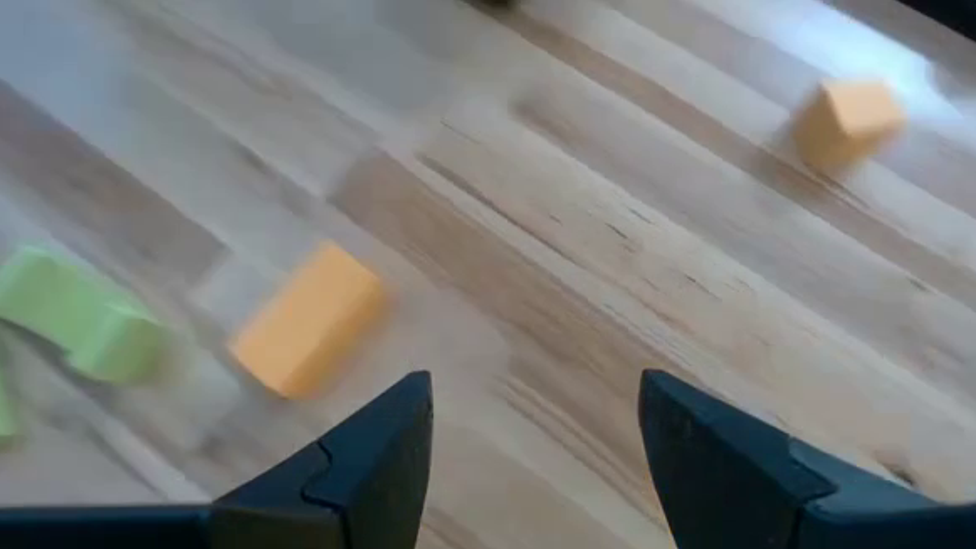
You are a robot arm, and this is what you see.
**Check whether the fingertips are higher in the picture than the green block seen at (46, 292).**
Nope.

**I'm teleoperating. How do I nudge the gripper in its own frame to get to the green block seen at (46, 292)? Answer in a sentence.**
Measured from the fingertips in the gripper's own frame, the green block seen at (46, 292) lies 200 mm to the left, 21 mm down and 118 mm forward.

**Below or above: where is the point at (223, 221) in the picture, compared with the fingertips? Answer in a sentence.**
In the picture, the point at (223, 221) is above the fingertips.

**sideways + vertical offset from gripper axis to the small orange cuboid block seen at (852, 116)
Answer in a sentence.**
The alignment correction needed for the small orange cuboid block seen at (852, 116) in the gripper's own frame is 152 mm to the right and 48 mm up.

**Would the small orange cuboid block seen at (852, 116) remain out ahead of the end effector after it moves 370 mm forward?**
Nope

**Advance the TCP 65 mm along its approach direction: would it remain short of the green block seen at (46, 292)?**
Yep

